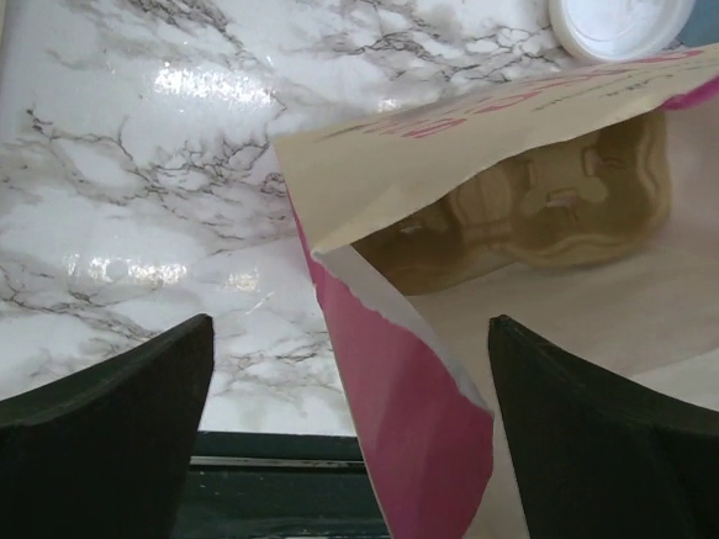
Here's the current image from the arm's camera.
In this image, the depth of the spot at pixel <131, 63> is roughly 307 millimetres.
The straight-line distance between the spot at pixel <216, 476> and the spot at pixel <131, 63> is 314 millimetres.
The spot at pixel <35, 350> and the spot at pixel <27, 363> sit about 11 millimetres from each other.
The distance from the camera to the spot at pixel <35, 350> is 343 millimetres.
